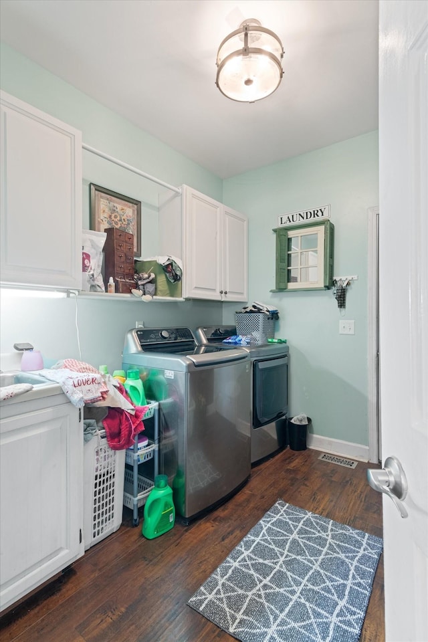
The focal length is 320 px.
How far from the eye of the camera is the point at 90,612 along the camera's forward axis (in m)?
1.31

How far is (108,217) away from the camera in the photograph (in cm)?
232

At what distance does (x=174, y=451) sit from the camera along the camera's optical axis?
6.35 feet

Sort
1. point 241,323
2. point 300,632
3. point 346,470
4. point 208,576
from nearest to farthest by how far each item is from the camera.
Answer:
point 300,632 < point 208,576 < point 346,470 < point 241,323

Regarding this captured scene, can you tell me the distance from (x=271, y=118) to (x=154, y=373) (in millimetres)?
2102

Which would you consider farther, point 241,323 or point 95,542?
point 241,323

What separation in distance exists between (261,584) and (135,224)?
2.40 m

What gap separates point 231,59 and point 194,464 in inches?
88.1

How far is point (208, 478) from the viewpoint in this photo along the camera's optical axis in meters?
1.99

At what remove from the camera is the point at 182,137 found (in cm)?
272

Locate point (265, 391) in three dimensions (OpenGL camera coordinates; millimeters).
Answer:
(438, -597, -2693)

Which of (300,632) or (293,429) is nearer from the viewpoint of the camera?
(300,632)

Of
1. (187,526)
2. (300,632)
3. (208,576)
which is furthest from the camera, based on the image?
(187,526)

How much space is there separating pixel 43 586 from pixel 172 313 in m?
1.98

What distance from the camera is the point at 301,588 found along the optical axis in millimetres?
1437

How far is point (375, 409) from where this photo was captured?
8.65ft

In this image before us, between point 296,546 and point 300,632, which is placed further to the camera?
point 296,546

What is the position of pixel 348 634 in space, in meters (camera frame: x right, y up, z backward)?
(0.52, -1.21, -1.23)

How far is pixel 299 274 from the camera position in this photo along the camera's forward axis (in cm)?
301

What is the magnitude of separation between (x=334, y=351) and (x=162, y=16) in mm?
2583

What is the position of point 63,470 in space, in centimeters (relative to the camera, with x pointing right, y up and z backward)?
(-68, -68, -145)

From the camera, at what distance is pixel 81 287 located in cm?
180

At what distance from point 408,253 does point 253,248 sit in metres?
2.87
